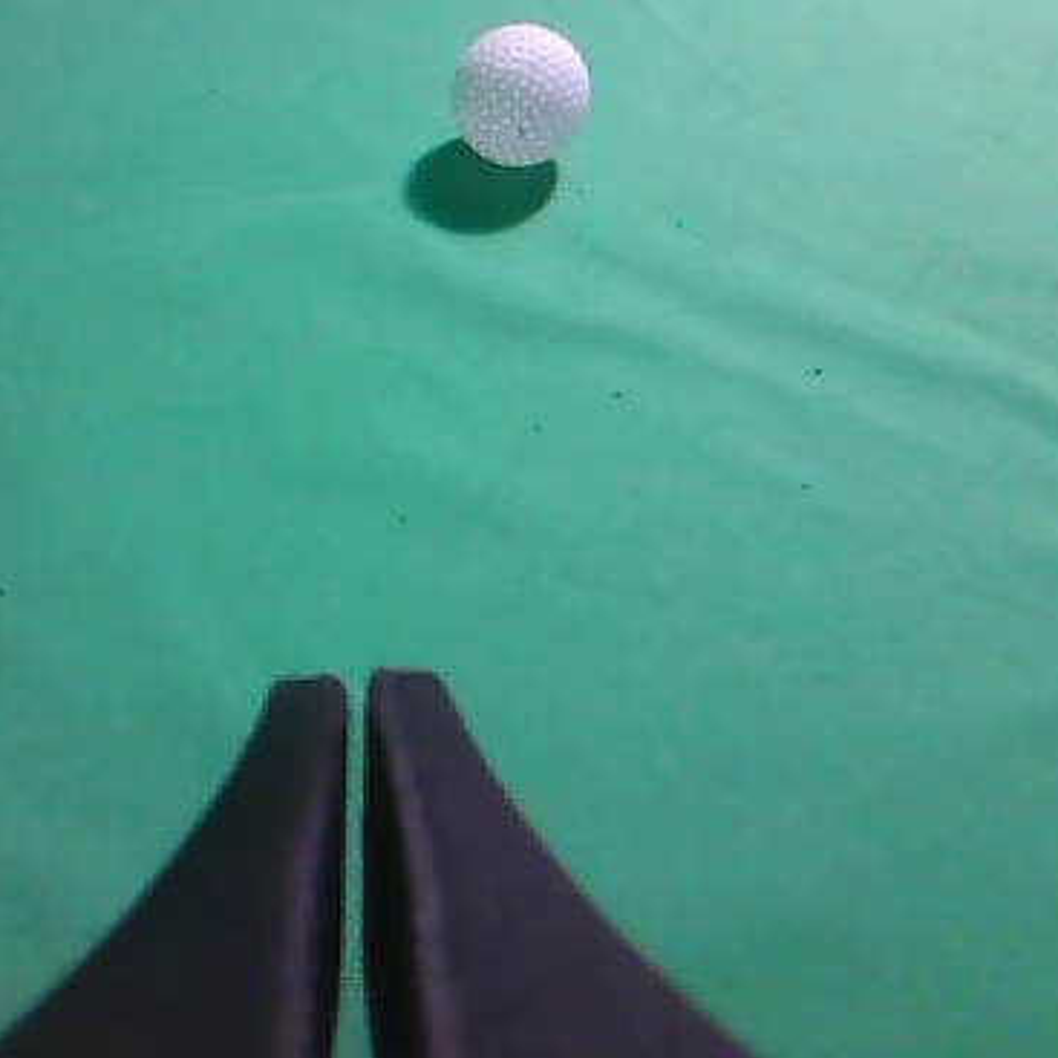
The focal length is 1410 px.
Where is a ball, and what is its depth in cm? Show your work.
Pixel: (523, 82)
Edges: (521, 24), (521, 165)
Span in pixels = 165 - 24 = 141 px
True span: about 3.9 cm
Depth = focal length * true span / span in pixels = 1410 * 3.9 / 141 = 39.0 cm
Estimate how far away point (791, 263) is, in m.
0.39
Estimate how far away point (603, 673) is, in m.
0.30
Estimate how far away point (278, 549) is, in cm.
31.7
